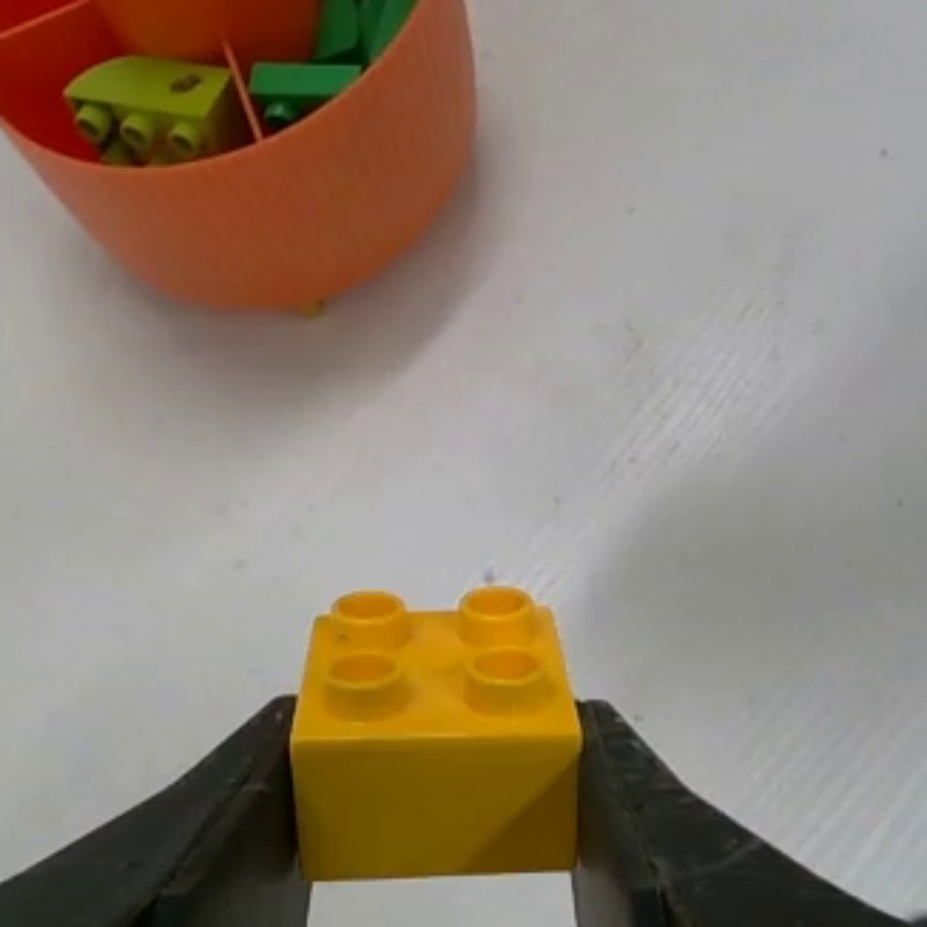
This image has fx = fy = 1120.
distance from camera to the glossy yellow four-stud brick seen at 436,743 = 122mm
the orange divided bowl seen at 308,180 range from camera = 313mm
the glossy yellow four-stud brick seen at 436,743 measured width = 32mm
